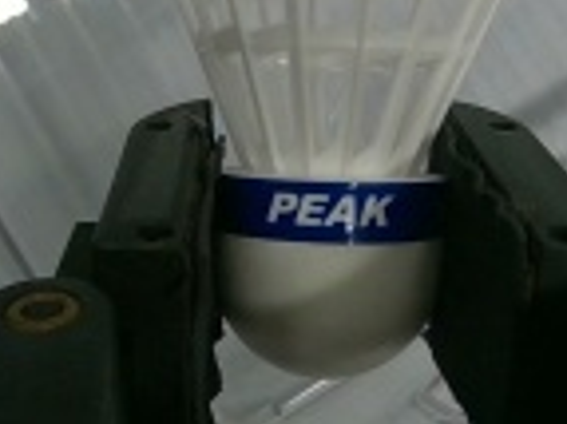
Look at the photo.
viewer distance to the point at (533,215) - 3.1 in
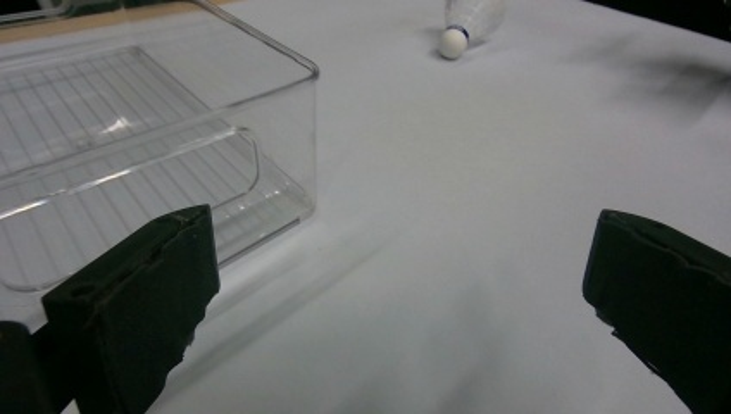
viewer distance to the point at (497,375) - 5.9 in
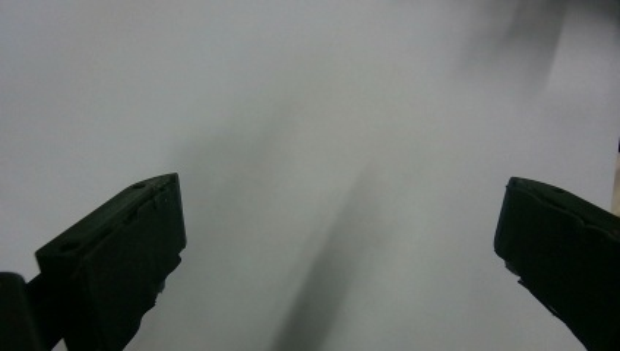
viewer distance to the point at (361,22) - 9.6 in
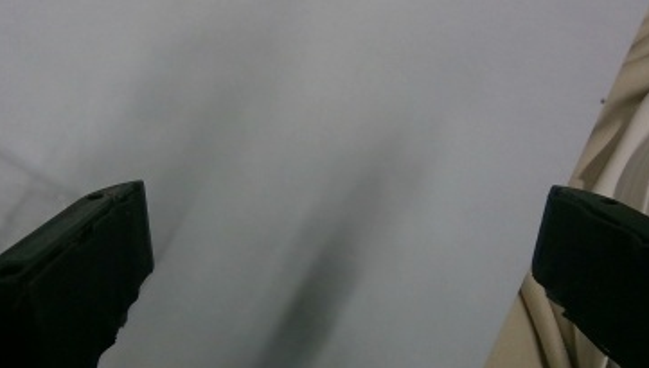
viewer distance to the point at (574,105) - 7.6 in
